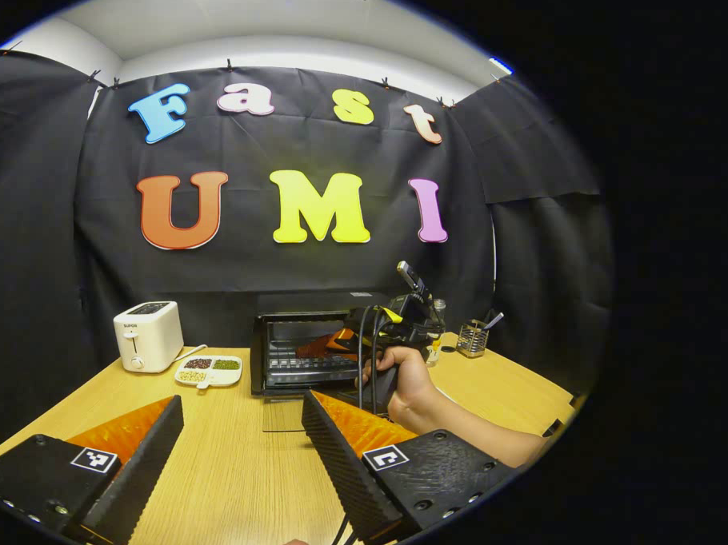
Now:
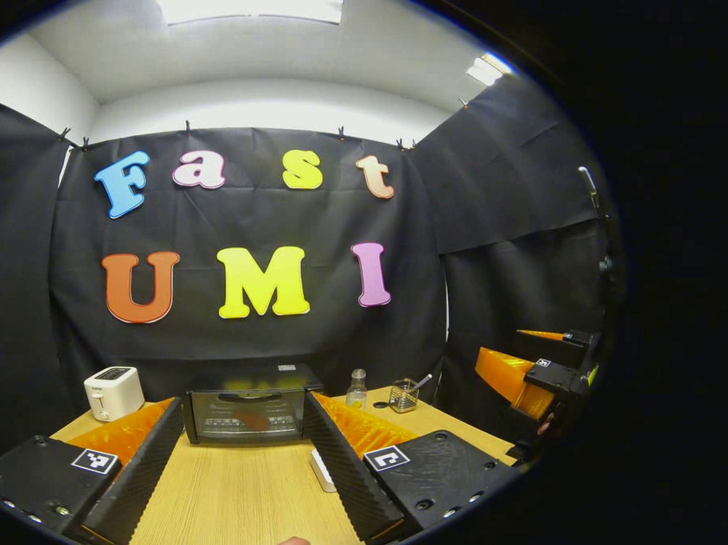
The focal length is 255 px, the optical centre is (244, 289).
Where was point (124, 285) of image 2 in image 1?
[163, 208]
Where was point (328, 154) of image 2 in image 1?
[376, 98]
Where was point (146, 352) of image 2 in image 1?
[187, 283]
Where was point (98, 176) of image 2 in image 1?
[133, 107]
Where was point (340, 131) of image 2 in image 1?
[384, 81]
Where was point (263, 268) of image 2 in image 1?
[320, 192]
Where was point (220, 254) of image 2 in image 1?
[273, 175]
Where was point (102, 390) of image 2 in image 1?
[137, 327]
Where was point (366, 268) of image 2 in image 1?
[423, 203]
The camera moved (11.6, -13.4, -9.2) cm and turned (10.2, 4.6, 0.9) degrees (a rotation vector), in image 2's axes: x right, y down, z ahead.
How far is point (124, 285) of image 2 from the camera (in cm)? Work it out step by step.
Same point in image 1: (163, 208)
Lens distortion: too large to triangulate
Estimated depth ≈ 88.3 cm
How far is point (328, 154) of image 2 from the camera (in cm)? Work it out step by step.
Same point in image 1: (376, 98)
Lens distortion: too large to triangulate
Estimated depth ≈ 98.9 cm
